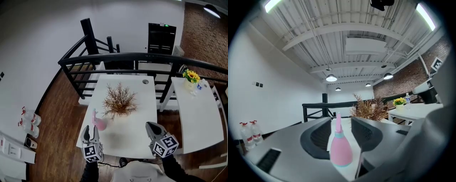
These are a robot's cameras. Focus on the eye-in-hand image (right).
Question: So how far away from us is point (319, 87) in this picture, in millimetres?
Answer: Approx. 3635 mm.

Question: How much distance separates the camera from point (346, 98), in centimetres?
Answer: Approx. 507.7 cm.

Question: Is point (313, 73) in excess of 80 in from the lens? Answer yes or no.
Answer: Yes.

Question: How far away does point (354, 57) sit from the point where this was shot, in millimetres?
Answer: Approx. 2359 mm.

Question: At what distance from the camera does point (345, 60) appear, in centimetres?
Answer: Approx. 254.4 cm.

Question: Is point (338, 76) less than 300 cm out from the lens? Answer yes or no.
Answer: No.

